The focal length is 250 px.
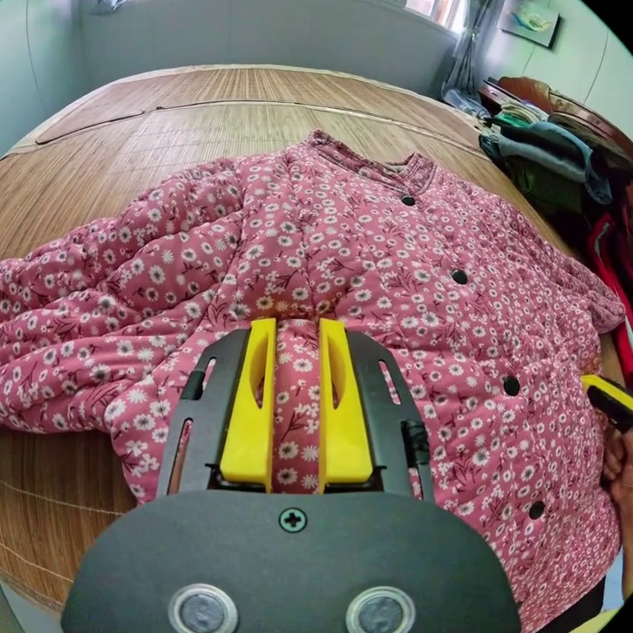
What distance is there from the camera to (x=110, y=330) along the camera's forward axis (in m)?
0.14

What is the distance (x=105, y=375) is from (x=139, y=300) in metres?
0.06

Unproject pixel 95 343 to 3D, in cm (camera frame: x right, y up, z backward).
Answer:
(-14.5, -1.6, -12.0)

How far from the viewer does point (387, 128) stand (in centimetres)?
51.3

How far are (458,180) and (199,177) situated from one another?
1.356ft

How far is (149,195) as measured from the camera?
0.18 metres

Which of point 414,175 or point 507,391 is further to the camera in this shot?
point 414,175

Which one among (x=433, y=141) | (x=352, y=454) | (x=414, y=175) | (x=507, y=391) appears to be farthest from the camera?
(x=433, y=141)

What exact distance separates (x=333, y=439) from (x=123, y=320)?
0.538 ft

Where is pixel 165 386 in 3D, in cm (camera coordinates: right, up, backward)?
(-8.6, -4.0, -12.0)

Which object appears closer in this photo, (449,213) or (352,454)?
(352,454)

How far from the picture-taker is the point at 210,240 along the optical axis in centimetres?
19.0

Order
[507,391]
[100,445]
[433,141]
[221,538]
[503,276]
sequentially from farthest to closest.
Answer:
[433,141]
[503,276]
[507,391]
[100,445]
[221,538]

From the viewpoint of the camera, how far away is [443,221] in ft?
0.98

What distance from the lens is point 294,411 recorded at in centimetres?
13.4

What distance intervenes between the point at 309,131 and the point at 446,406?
1.657 ft

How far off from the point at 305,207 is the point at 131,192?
248 millimetres

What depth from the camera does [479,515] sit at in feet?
0.40

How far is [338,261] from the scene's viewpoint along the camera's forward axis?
20.6 cm

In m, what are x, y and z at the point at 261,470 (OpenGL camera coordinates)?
(-0.015, -0.043, -0.059)

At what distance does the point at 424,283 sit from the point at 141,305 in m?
0.24

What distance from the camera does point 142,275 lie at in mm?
154

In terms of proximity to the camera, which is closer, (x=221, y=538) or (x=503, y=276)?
(x=221, y=538)
